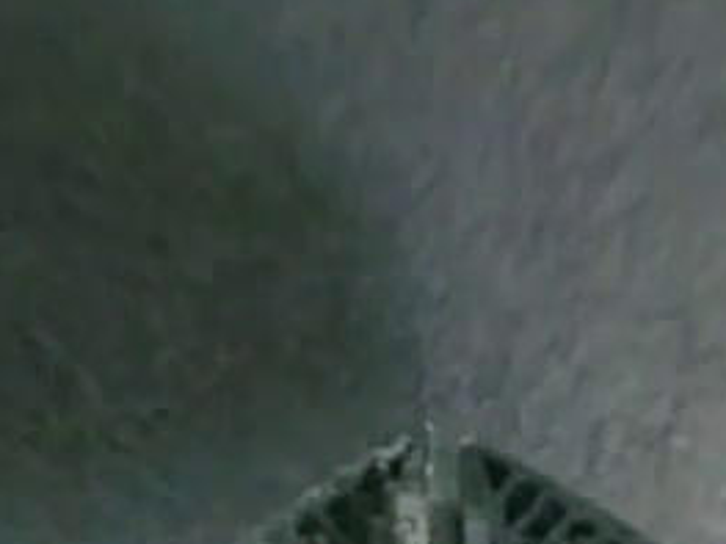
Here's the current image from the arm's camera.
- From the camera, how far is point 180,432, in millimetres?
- Approx. 153 mm.
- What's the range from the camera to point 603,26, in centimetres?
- Approx. 14.8 cm.
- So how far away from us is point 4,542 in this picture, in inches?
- Approx. 6.1 in.
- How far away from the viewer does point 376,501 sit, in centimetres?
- Approx. 11.7 cm.
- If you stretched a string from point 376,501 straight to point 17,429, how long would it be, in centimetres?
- Approx. 5.5 cm.
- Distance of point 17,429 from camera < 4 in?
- No.
